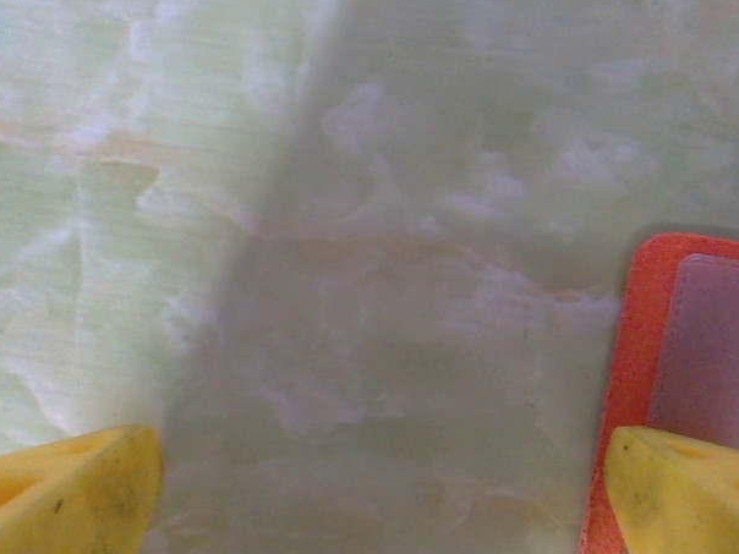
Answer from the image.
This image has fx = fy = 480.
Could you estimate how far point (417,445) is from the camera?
Depth: 9.7cm.
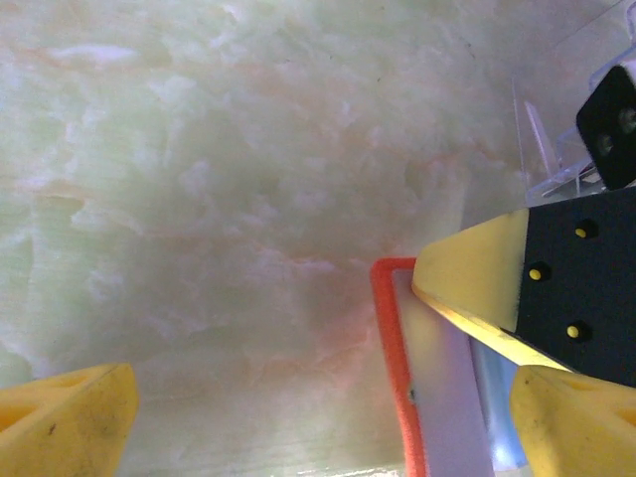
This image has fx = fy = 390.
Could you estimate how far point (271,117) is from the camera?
Depth: 18.0cm.
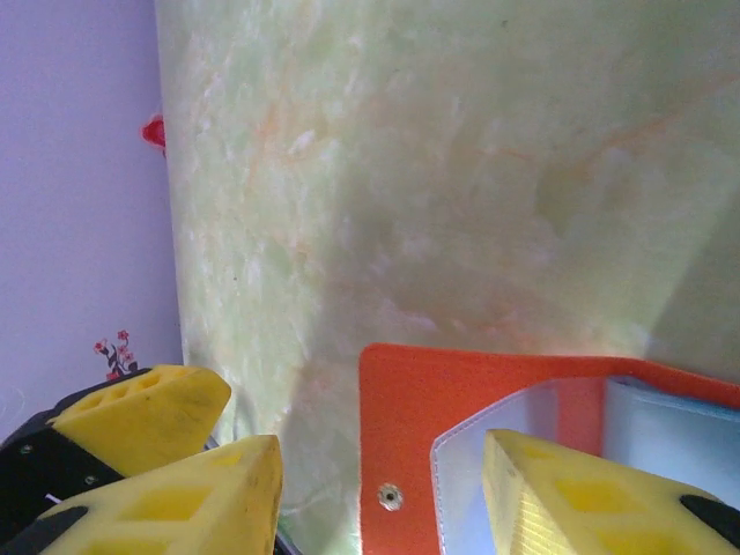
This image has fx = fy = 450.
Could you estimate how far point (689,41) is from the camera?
Depth: 10.0cm.
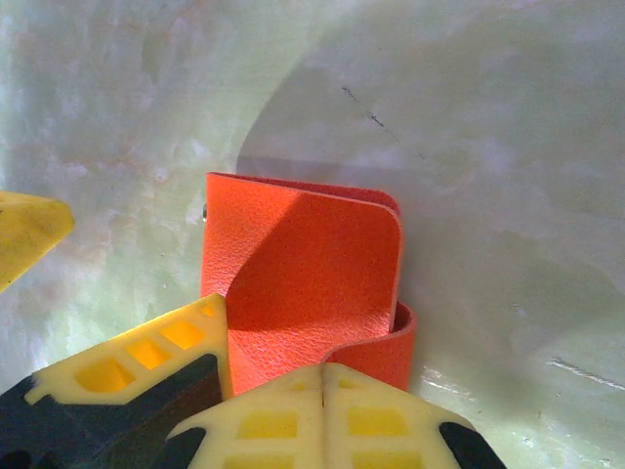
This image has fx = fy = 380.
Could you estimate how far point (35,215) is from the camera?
Depth: 15.9cm.
